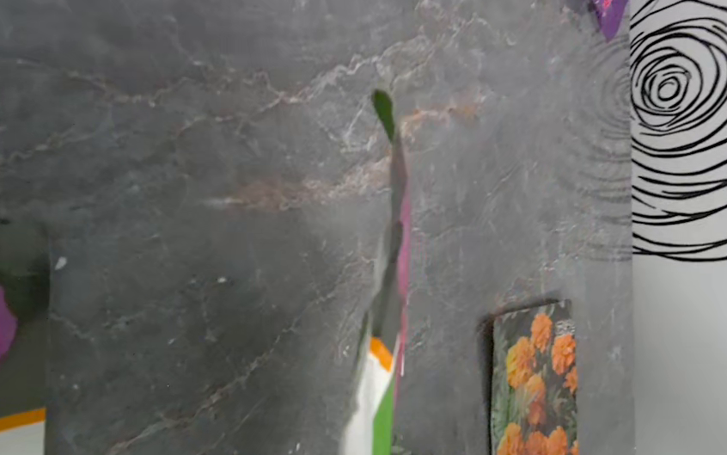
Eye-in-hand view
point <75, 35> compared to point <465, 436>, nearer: point <75, 35>
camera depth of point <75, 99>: 13.9cm
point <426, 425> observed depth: 25.4cm
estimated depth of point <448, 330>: 26.8cm
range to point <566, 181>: 38.8cm
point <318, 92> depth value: 20.5cm
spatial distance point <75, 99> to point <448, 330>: 18.5cm
